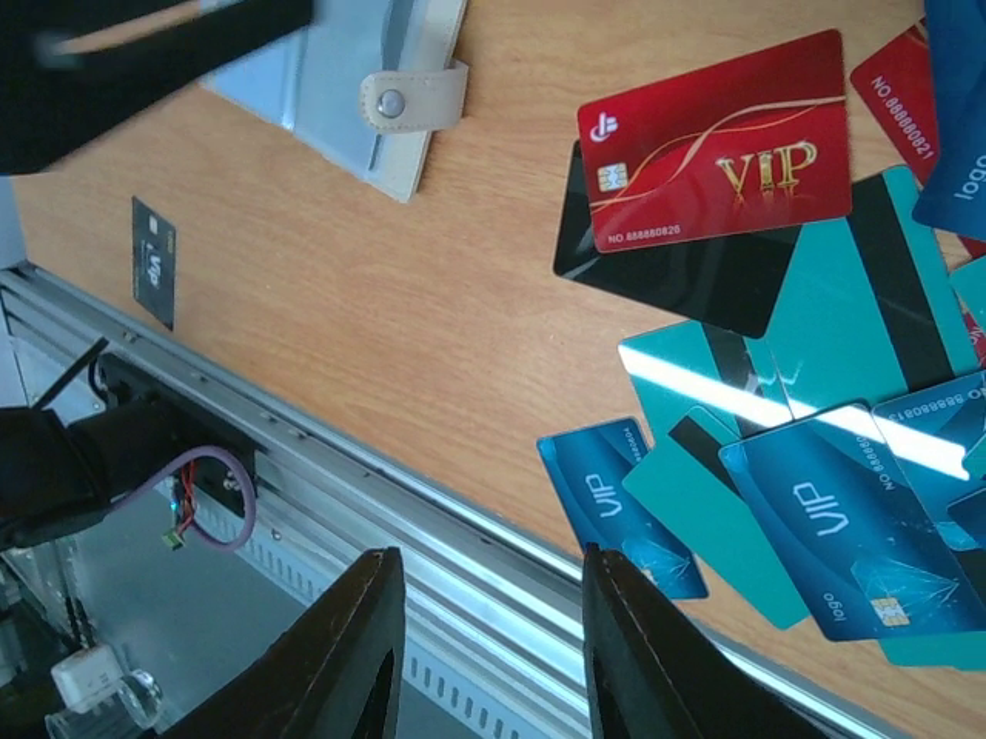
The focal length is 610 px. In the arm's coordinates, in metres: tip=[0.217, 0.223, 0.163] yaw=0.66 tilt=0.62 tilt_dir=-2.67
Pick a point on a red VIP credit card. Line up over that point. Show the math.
Red VIP credit card: pixel (731, 147)
Going straight down, the gripper lands at: (742, 341)
Offset right in the picture ≈ -0.012 m
Offset up in the picture ≈ 0.065 m
Picture right, in the arm's axes = (cos(yaw), sin(yaw)) = (cos(0.66), sin(0.66)) = (0.790, 0.613)
Picture up, in the arm's axes = (-sin(yaw), cos(yaw)) = (-0.613, 0.790)
Move = offset right · picture right + offset up · picture up = -0.012 · (0.790, 0.613) + 0.065 · (-0.613, 0.790) = (-0.049, 0.044) m
New position = tip + move = (0.217, 0.223) + (-0.049, 0.044) = (0.168, 0.267) m
Distance to move = √((-0.049)² + 0.044²) = 0.066 m
Lined up before the move (within 0.02 m)? 0.066 ≥ 0.02, so no
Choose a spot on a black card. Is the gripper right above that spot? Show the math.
Black card: pixel (720, 280)
Going straight down, the gripper lands at: (742, 341)
Offset right in the picture ≈ -0.010 m
Offset up in the picture ≈ 0.021 m
Picture right, in the arm's axes = (cos(yaw), sin(yaw)) = (cos(0.66), sin(0.66)) = (0.790, 0.613)
Picture up, in the arm's axes = (-sin(yaw), cos(yaw)) = (-0.613, 0.790)
Move = offset right · picture right + offset up · picture up = -0.010 · (0.790, 0.613) + 0.021 · (-0.613, 0.790) = (-0.021, 0.010) m
New position = tip + move = (0.217, 0.223) + (-0.021, 0.010) = (0.196, 0.233) m
Distance to move = √((-0.021)² + 0.010²) = 0.023 m
Lined up (within 0.02 m)? 0.023 ≥ 0.02, so no
